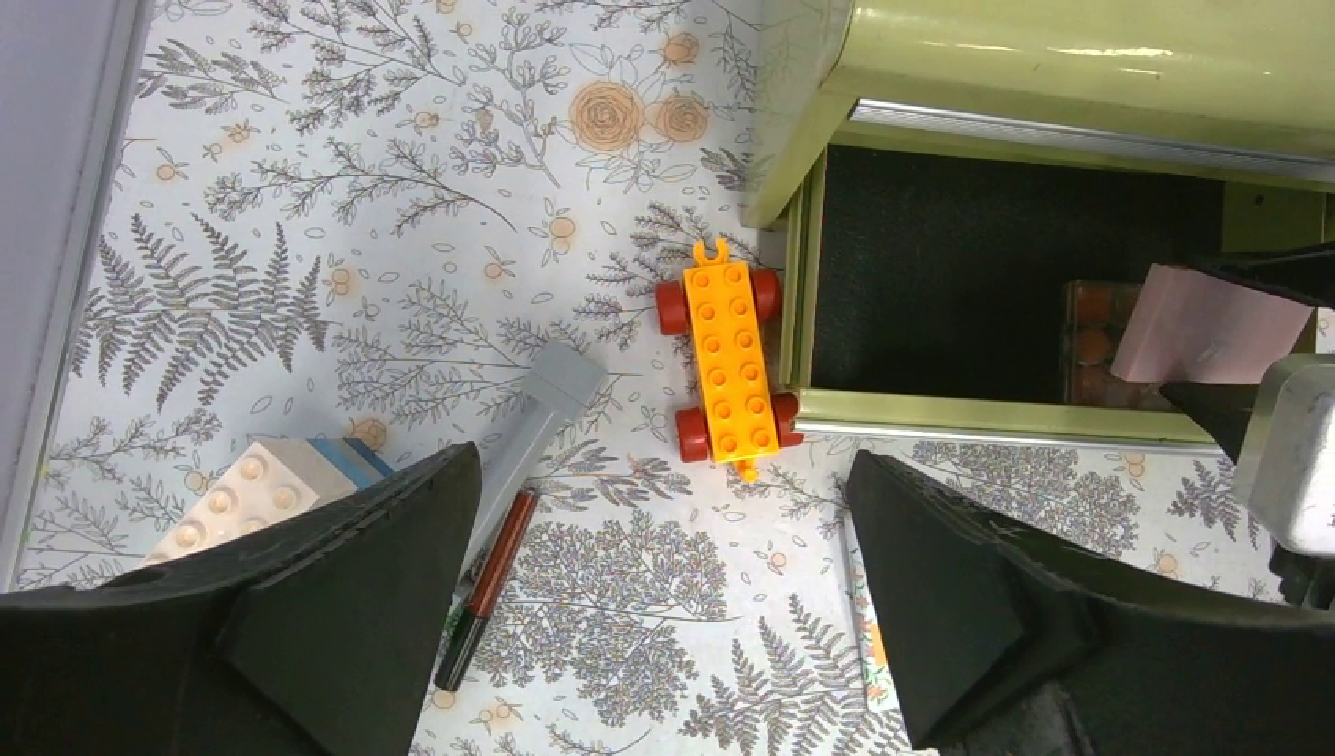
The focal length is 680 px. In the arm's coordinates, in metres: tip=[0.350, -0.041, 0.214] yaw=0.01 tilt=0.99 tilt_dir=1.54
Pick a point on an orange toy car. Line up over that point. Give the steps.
Orange toy car: pixel (728, 363)
Spot straight below the gripper: (639, 466)
Error right in the image ≈ 0.040 m
Error up in the image ≈ 0.050 m
Image right, in the arm's axes = (cos(yaw), sin(yaw)) = (cos(0.01), sin(0.01)) = (1.000, 0.010)
Image up, in the arm's axes = (-sin(yaw), cos(yaw)) = (-0.010, 1.000)
Move = error right * image right + error up * image up = 0.040 * (1.000, 0.010) + 0.050 * (-0.010, 1.000) = (0.040, 0.050) m
Goal = tip + move = (0.350, -0.041) + (0.040, 0.050) = (0.390, 0.009) m
Distance to move = sqrt(0.040^2 + 0.050^2) = 0.064 m
Lined up before the move (within 0.02 m)? 0.064 >= 0.02, so no
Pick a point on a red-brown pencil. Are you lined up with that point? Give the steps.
Red-brown pencil: pixel (488, 583)
Spot straight below the gripper: (639, 466)
Error right in the image ≈ -0.074 m
Error up in the image ≈ -0.057 m
Image right, in the arm's axes = (cos(yaw), sin(yaw)) = (cos(0.01), sin(0.01)) = (1.000, 0.010)
Image up, in the arm's axes = (-sin(yaw), cos(yaw)) = (-0.010, 1.000)
Move = error right * image right + error up * image up = -0.074 * (1.000, 0.010) + (-0.057) * (-0.010, 1.000) = (-0.073, -0.058) m
Goal = tip + move = (0.350, -0.041) + (-0.073, -0.058) = (0.277, -0.099) m
Distance to move = sqrt((-0.073)^2 + (-0.058)^2) = 0.093 m
Lined up (within 0.02 m)? 0.093 >= 0.02, so no
